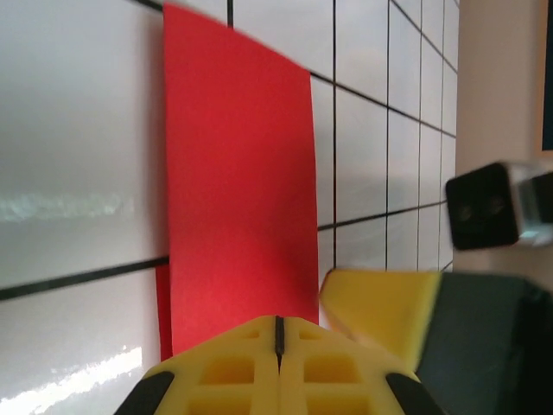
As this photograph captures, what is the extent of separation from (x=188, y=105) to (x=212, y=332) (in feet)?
0.323

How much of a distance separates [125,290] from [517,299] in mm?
142

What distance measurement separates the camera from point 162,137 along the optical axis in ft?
0.446

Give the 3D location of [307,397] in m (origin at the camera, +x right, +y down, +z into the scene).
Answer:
(0.006, 0.032, 0.058)

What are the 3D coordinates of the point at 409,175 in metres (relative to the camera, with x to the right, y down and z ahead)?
(0.148, -0.037, 0.374)

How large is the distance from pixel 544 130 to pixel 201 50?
595 millimetres

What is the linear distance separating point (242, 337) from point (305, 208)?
133 millimetres

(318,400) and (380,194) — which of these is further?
(380,194)

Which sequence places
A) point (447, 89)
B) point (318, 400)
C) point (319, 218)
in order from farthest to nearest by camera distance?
point (447, 89) → point (319, 218) → point (318, 400)

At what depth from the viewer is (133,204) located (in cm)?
12.8

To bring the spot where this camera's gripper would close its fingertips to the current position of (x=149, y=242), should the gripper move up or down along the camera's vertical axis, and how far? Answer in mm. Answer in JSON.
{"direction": "up", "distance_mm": 21}

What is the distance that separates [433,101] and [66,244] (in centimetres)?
45.0

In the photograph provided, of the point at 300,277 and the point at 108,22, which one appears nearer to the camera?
the point at 108,22

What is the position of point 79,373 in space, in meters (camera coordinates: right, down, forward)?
(-0.066, 0.056, 0.115)

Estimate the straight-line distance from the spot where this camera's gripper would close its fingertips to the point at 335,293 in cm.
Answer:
4.1

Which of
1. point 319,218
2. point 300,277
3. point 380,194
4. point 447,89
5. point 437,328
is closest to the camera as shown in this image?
point 437,328

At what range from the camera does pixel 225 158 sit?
15.7 centimetres

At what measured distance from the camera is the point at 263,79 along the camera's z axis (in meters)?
0.176

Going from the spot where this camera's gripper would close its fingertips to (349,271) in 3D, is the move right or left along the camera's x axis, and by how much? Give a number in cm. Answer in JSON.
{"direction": "right", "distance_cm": 2.7}

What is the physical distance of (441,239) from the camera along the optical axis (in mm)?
496

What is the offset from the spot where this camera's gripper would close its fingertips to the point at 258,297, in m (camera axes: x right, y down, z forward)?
(-0.010, 0.011, 0.080)

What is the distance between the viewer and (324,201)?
23.5 centimetres

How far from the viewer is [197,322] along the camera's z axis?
0.145 metres

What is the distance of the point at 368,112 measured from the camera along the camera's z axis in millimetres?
284

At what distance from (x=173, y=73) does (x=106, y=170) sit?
4.7cm

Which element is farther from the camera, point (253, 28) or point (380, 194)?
point (380, 194)

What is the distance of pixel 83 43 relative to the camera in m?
0.112
